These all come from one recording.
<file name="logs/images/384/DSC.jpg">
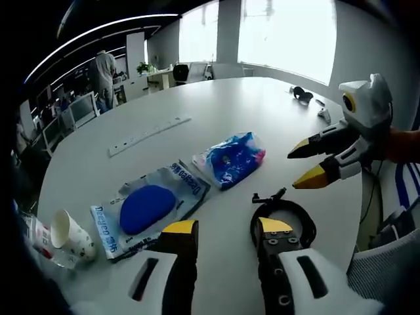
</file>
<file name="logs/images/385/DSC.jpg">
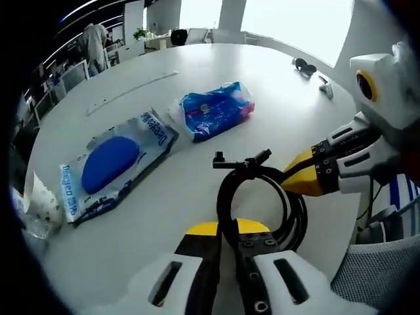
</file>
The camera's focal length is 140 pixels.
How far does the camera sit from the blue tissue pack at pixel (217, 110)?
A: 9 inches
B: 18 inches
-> A
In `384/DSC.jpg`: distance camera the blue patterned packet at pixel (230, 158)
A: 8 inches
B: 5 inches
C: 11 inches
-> C
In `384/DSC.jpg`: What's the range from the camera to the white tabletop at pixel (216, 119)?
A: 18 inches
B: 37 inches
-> A
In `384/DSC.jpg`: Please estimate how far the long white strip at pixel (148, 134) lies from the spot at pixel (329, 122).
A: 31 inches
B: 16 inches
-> A
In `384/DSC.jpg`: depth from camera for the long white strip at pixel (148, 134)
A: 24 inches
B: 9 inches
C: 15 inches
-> C
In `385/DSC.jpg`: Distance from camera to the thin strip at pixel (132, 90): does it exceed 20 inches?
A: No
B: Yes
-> A
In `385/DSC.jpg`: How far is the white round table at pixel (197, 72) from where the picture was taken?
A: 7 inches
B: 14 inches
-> B
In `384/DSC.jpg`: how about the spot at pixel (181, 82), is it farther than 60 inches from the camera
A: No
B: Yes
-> B
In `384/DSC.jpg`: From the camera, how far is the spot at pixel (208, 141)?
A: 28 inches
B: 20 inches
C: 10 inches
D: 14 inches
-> D
